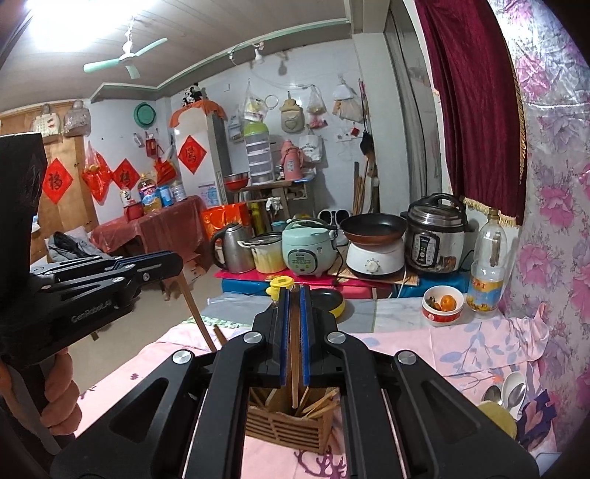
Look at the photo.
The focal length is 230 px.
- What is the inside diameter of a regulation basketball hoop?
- A regulation basketball hoop is 18 inches (about 46 cm) across.
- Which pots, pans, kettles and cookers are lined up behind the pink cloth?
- Metal kettle, cream pot, light green cooker, dark pan, black-and-silver cooker
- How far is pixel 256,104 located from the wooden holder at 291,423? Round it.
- The wooden holder at 291,423 lies at a distance from pixel 256,104 of about 2.58 m.
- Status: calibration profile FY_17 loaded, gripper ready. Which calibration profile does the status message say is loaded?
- FY_17
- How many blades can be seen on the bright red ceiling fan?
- The ceiling fan isn't bright red; it is pale green.
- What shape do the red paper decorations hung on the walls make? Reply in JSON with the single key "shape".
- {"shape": "diamond"}
